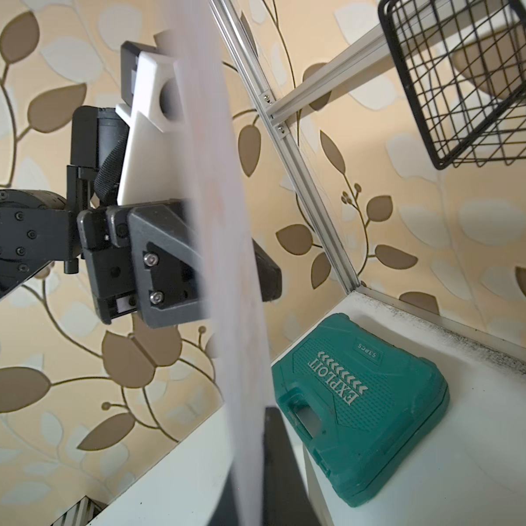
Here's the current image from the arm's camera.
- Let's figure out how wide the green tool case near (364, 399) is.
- Maybe 23.3 centimeters.
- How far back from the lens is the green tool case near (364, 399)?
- Maybe 39.9 centimeters.
